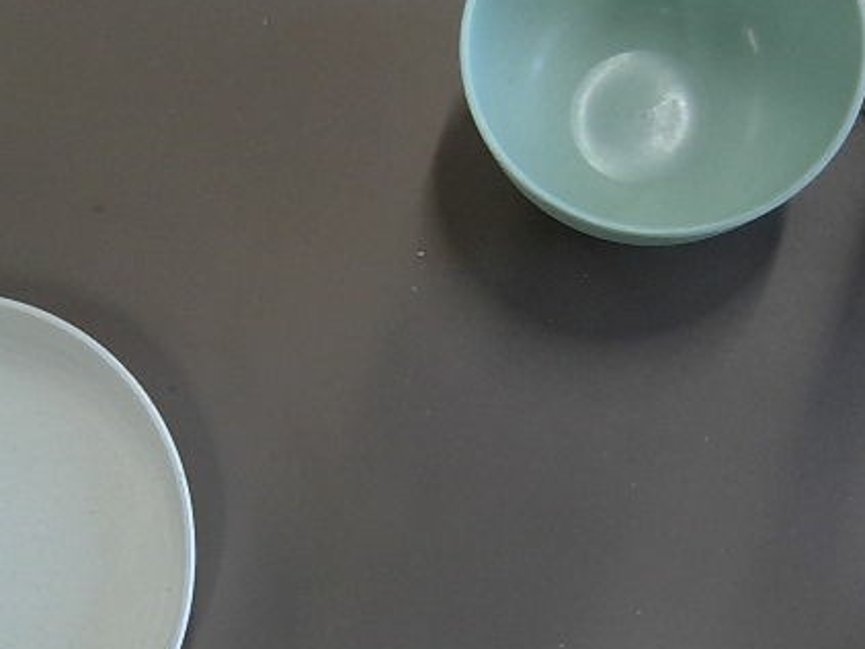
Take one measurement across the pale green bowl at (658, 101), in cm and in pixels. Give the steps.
Physical size ≈ 12.9 cm
Opposite edges: (468, 101), (861, 101)
Size in the image = 861 − 468 = 393 px
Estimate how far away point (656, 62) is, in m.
0.36
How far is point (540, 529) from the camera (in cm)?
35.4
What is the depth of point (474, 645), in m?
0.35
